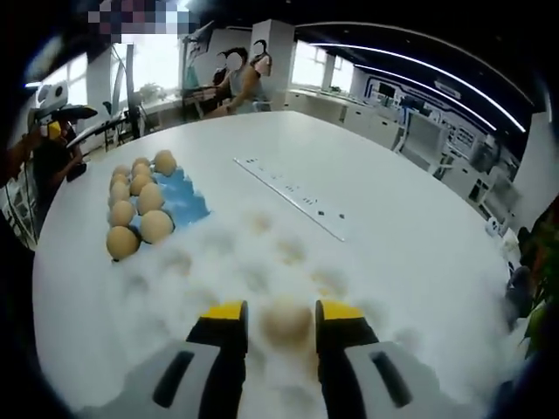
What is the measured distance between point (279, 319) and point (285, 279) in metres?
0.04

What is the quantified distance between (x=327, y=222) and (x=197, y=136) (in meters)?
0.49

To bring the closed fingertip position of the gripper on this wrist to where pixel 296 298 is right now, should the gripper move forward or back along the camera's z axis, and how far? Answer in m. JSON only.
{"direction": "forward", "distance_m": 0.022}

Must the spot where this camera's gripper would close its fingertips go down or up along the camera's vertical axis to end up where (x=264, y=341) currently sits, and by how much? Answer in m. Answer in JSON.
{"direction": "down", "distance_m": 0.042}

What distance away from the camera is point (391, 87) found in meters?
3.64

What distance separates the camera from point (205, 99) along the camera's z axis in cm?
167.3

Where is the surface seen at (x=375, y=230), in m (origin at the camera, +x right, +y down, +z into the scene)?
(0.145, 0.024, 0.260)

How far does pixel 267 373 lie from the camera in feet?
0.32

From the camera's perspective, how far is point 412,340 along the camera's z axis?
0.420ft

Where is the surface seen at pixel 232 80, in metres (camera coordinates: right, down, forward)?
(-0.580, -1.597, 1.691)

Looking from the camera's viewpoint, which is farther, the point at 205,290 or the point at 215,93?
the point at 215,93

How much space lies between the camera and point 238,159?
0.39m

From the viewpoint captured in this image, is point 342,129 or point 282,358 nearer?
point 282,358

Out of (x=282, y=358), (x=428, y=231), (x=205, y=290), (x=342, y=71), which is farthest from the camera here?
(x=342, y=71)

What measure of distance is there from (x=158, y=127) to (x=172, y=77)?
1.71 m

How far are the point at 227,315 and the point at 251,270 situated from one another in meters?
0.08

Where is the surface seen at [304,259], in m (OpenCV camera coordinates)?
(0.023, 0.045, 0.182)

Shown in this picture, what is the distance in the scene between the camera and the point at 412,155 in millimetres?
1330

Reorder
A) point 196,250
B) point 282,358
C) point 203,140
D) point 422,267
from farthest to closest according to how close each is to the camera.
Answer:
point 203,140, point 422,267, point 196,250, point 282,358

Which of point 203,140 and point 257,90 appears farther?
point 257,90

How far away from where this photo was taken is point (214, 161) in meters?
0.37

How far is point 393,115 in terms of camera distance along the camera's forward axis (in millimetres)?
1794

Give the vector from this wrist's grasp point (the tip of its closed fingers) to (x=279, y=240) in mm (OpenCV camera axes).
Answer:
(-14, -29, 66)

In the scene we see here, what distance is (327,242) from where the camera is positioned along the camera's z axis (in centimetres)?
23.2

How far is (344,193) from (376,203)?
6.8 centimetres

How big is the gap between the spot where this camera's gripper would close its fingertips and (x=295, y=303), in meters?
0.03

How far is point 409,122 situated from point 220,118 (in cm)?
158.1
